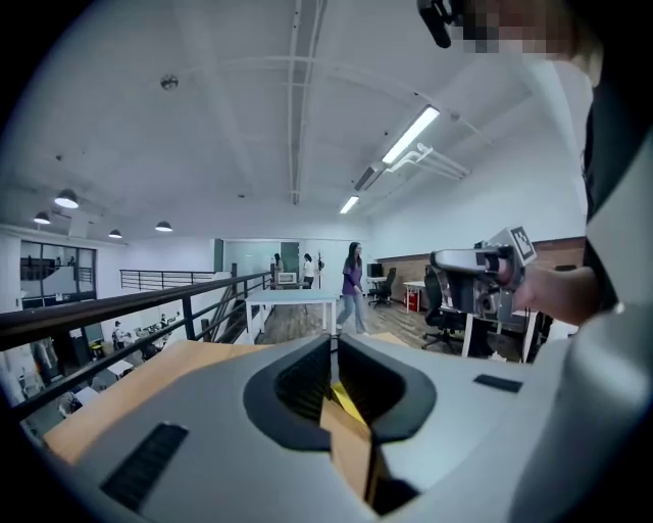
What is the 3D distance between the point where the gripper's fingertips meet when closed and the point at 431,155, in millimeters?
2983

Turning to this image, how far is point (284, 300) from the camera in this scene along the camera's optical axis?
1.92 meters

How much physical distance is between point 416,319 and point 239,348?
345.3 cm

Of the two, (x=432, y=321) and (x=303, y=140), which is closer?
(x=432, y=321)

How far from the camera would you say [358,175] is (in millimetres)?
3654

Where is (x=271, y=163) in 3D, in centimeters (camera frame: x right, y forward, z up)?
(-137.9, 322.3, 230.5)

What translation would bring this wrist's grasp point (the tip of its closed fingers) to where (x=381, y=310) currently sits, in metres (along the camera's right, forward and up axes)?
(1.383, 3.805, -1.300)

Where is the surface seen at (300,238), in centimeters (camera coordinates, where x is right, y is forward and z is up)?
(-102.5, 537.5, 75.8)

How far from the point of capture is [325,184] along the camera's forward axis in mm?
4193

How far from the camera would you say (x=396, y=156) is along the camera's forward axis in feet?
6.91

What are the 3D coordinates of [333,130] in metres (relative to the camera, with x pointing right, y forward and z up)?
(0.066, 2.235, 2.280)

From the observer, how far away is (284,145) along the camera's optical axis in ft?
8.73

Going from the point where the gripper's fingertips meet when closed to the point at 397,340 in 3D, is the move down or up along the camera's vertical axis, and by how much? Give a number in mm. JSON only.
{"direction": "down", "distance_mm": 387}

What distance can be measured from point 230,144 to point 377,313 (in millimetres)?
5034

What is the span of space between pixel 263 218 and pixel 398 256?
4.65 m

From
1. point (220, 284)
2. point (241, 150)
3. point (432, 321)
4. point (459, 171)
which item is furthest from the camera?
point (241, 150)

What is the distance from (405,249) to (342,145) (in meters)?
3.10

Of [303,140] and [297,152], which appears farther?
[297,152]

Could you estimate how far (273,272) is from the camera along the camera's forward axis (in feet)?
16.02

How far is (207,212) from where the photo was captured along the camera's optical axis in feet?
14.76

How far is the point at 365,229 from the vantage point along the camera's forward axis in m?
5.87

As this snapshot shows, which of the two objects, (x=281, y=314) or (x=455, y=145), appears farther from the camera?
(x=281, y=314)

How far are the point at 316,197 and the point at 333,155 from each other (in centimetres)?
216.7

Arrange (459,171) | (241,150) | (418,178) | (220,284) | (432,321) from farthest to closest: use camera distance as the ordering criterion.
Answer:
1. (418,178)
2. (241,150)
3. (459,171)
4. (432,321)
5. (220,284)

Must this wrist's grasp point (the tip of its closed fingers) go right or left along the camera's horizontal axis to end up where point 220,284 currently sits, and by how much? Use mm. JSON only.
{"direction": "left", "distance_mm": 1086}

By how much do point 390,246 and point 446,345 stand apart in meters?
3.50

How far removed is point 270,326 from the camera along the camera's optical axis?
9.143ft
